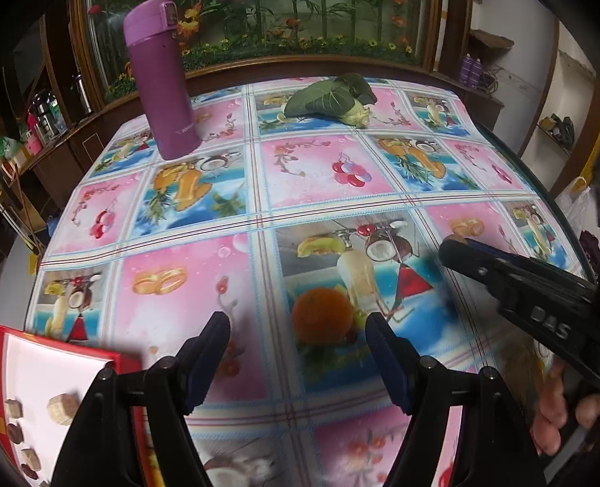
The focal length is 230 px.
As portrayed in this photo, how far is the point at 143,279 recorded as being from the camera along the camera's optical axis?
164 mm

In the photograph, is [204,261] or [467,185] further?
[467,185]

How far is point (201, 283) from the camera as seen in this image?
163mm

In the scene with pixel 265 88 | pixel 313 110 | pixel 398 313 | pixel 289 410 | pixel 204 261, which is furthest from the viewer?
pixel 265 88

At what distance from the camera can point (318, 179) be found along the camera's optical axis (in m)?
0.232

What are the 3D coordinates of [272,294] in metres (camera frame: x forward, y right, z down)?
(0.158, -0.019, 0.035)

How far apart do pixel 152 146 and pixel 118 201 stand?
127 mm

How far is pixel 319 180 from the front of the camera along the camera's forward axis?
23.1 centimetres

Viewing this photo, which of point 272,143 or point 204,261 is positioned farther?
point 272,143

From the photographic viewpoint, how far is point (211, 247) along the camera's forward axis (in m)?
0.182

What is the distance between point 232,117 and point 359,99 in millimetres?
200

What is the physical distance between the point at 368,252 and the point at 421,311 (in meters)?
0.062

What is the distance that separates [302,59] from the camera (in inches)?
33.24

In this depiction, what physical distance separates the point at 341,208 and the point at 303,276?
2.98 inches

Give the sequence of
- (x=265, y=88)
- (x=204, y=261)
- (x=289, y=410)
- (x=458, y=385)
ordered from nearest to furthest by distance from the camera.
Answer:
(x=458, y=385) → (x=289, y=410) → (x=204, y=261) → (x=265, y=88)

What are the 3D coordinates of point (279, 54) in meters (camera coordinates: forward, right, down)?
(0.857, -0.096, -0.916)

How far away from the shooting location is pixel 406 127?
0.325 metres

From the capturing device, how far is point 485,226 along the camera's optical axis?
0.198 metres

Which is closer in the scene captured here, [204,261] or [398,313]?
[398,313]

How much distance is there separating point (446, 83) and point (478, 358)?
4.716 ft

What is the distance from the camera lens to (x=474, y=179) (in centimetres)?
24.8

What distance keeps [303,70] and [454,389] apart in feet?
3.971

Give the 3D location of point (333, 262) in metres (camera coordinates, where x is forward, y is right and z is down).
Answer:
(0.173, 0.025, 0.014)
